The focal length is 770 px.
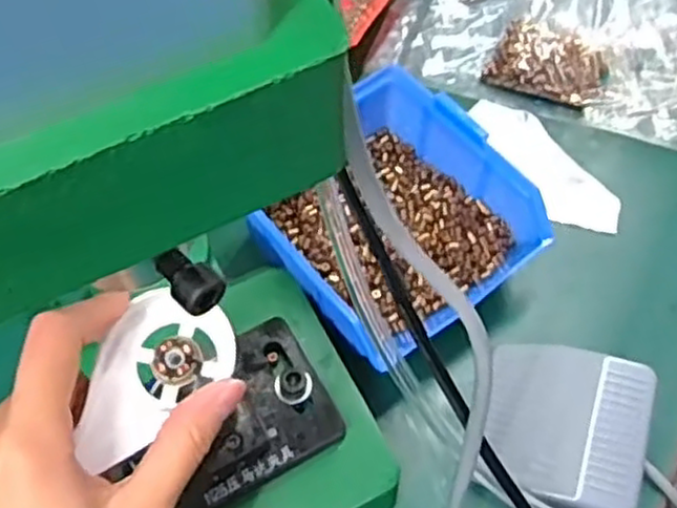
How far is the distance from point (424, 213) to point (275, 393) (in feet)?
0.458

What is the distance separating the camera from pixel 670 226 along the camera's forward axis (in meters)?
0.449

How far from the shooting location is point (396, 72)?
431 millimetres

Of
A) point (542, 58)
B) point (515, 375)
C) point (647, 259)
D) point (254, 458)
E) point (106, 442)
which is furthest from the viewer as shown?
point (542, 58)

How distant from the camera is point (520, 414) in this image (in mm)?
378

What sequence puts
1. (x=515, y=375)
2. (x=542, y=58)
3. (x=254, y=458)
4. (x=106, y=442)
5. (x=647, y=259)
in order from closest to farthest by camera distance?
(x=106, y=442) → (x=254, y=458) → (x=515, y=375) → (x=647, y=259) → (x=542, y=58)

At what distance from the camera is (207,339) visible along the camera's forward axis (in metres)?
0.281

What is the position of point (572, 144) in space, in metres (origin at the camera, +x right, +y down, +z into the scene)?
(0.146, -0.068, 0.480)

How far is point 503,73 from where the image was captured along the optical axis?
1.641 ft

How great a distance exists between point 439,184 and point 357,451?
6.54 inches

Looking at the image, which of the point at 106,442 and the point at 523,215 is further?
the point at 523,215

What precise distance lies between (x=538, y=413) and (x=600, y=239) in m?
0.125

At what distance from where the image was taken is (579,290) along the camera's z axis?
440mm

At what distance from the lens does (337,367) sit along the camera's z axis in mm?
364

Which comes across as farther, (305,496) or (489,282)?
(489,282)

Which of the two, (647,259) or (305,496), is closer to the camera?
(305,496)

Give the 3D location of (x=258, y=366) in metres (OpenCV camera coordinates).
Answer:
(-0.037, 0.052, 0.357)

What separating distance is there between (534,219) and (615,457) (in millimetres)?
123

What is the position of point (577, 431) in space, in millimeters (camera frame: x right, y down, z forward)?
(115, 85, 369)

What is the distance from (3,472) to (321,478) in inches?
6.29

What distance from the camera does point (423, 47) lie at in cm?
52.5

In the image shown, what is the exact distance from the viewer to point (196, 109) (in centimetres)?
12.0

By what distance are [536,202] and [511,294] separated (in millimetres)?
67
